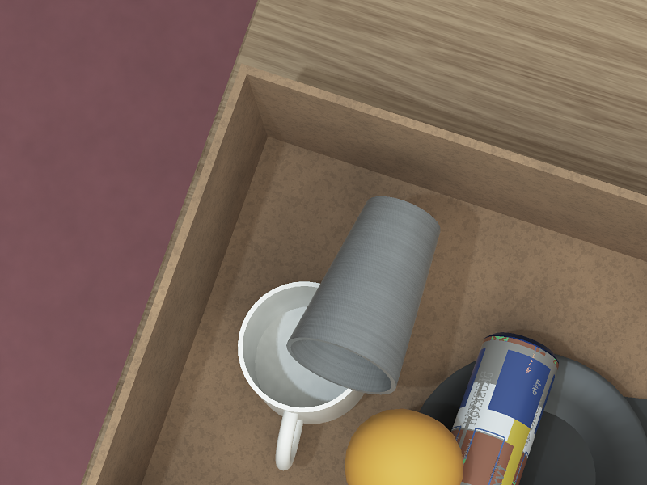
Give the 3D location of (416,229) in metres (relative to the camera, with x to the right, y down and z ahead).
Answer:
(0.058, -0.008, 1.132)

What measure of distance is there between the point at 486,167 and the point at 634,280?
17.5cm

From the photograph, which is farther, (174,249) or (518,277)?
(518,277)

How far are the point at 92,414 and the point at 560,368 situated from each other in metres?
0.998

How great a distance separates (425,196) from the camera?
1.279 m

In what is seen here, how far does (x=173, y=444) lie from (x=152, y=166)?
94.9 cm

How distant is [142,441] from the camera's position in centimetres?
120.0

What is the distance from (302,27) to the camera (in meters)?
1.309

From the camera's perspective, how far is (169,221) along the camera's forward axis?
7.080ft

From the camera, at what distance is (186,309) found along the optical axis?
3.928 ft

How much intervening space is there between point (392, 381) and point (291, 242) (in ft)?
0.659

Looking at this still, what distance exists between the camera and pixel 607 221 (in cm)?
118.3

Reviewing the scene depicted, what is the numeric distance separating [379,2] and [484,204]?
0.171m

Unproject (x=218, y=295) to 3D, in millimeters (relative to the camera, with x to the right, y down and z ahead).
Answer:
(-74, 38, 1274)

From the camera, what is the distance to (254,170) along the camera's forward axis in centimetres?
128.3

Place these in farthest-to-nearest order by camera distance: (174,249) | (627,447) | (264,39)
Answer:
(264,39) > (627,447) > (174,249)

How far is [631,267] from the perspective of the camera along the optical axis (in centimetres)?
126.3

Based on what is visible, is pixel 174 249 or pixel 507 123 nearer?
pixel 174 249

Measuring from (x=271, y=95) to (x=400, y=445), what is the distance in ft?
0.795

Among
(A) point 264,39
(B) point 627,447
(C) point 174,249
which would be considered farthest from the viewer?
(A) point 264,39

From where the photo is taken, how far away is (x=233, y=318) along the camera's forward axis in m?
1.270

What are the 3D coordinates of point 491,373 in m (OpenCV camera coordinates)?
(0.110, 0.086, 1.180)
